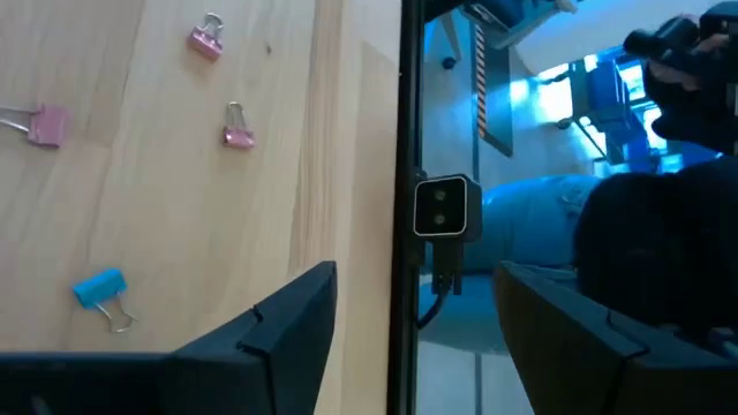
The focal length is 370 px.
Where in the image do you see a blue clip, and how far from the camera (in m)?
(102,292), 0.150 m

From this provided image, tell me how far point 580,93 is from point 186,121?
10.644 feet

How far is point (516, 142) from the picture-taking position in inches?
90.75

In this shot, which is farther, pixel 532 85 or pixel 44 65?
pixel 532 85

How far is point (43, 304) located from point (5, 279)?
0.58 inches

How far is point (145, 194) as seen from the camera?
0.551 ft

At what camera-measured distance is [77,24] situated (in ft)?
0.511

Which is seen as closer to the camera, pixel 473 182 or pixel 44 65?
pixel 44 65

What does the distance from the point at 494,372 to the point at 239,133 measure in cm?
175.8

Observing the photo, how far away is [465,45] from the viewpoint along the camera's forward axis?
77.86 inches

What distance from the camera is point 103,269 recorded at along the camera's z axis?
0.503ft

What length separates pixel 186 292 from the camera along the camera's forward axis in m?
0.177

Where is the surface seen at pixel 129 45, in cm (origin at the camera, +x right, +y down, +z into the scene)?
(-11.1, -7.6, 17.0)

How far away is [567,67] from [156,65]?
325.9 centimetres

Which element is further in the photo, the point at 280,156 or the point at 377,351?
the point at 377,351

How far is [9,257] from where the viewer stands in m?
0.133

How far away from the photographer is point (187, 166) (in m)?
0.183

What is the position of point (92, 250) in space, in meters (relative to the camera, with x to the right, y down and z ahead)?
(-0.115, 0.016, 0.151)
